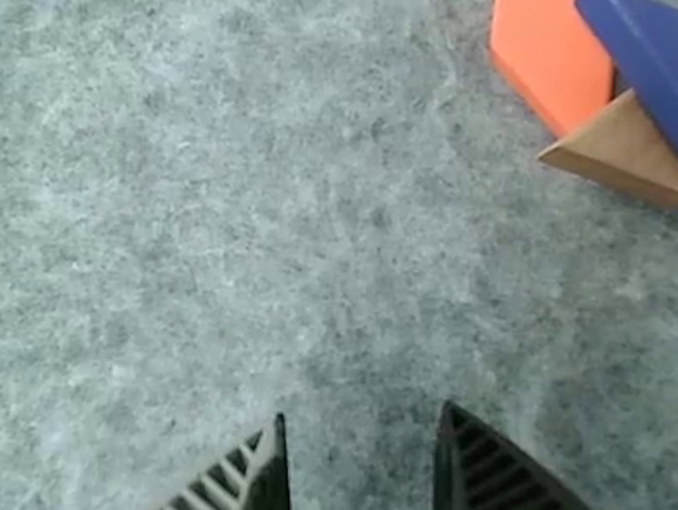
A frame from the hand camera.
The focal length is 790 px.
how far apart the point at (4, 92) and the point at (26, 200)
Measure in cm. 2.3
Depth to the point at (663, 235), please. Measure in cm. 14.3
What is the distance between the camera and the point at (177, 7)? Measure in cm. 16.4
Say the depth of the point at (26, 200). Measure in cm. 15.9
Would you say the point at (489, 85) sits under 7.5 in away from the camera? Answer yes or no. Yes
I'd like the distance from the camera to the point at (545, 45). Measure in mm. 157
